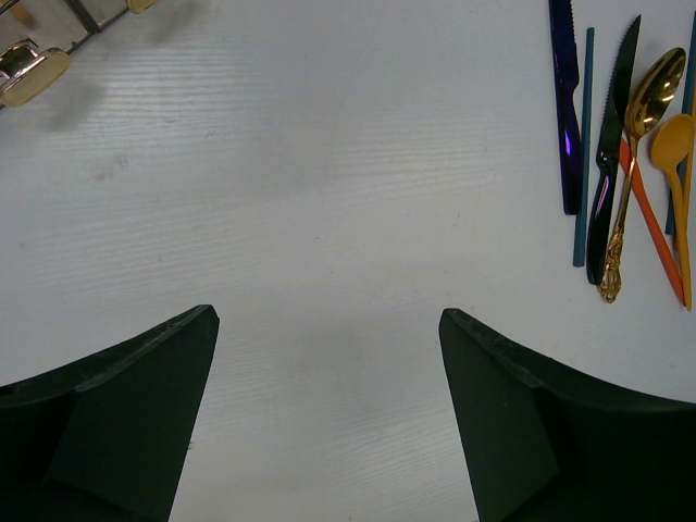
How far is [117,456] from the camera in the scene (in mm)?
87

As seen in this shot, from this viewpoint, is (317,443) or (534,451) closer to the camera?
(534,451)

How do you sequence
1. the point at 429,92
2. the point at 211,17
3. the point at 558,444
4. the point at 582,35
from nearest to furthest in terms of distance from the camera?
the point at 558,444 < the point at 211,17 < the point at 429,92 < the point at 582,35

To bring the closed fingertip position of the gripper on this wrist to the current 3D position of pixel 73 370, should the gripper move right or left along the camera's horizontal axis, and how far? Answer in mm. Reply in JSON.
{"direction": "left", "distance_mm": 51}

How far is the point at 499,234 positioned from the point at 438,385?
127mm

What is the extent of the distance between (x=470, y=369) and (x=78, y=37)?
263mm

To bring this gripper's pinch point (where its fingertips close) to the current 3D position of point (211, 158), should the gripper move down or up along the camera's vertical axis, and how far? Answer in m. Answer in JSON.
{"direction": "up", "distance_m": 0.086}

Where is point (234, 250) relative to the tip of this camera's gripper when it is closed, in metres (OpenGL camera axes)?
(-0.066, 0.028, -0.130)

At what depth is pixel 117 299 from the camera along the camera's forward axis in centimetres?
26.5

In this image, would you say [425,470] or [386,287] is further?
[425,470]

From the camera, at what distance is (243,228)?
279 mm

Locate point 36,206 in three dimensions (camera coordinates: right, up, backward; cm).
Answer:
(-18.0, 3.6, -24.6)

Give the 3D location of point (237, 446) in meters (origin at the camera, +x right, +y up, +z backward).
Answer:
(-0.075, -0.126, -0.299)

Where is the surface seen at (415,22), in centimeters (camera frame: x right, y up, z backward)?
(4.9, 16.8, -28.8)

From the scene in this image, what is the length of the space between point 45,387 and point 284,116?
23.2 cm

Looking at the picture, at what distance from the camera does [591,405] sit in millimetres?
63

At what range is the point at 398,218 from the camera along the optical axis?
306 mm

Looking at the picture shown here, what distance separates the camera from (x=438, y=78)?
0.298m

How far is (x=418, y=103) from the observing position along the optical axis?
11.69 inches

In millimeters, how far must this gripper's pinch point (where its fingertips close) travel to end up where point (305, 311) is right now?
150

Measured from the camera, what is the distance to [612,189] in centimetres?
34.7

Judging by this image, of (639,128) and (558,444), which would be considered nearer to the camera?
(558,444)

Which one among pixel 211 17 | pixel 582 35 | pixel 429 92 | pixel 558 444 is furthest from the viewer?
pixel 582 35

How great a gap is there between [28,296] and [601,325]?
433mm

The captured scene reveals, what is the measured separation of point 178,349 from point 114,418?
3.4 cm

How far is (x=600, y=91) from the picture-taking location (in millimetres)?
335
